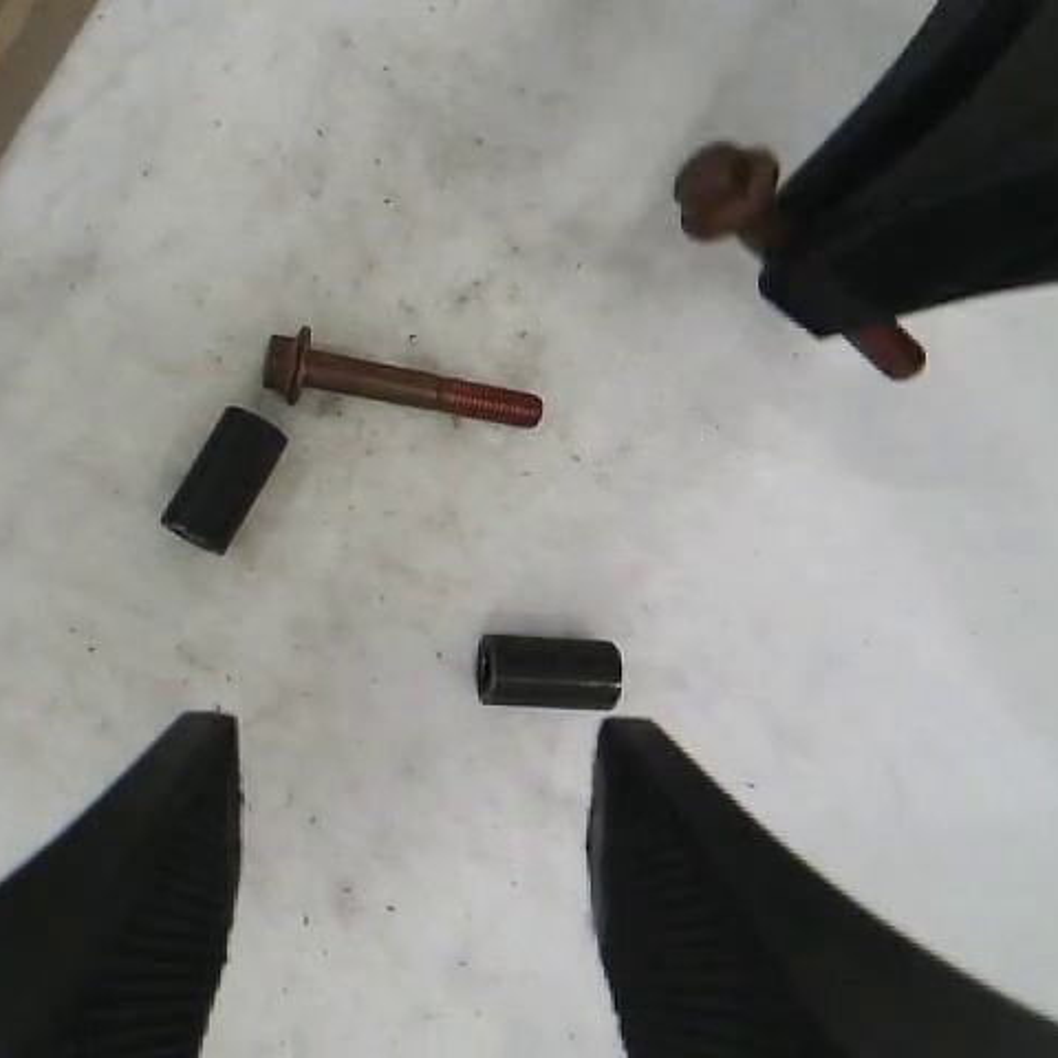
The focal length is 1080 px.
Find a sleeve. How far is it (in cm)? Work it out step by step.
Pixel: (547, 666)
Edges: (476, 669), (619, 676)
Size in the image = √((619 - 476)² + (676 - 669)²) = 143 px
True size ≈ 3.5 cm
Distance from the camera = focal length × true size / size in the image = 1080 × 3.5 / 143 = 26.4 cm
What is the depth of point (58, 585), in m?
0.264
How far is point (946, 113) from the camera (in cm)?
18.9
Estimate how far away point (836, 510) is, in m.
0.303
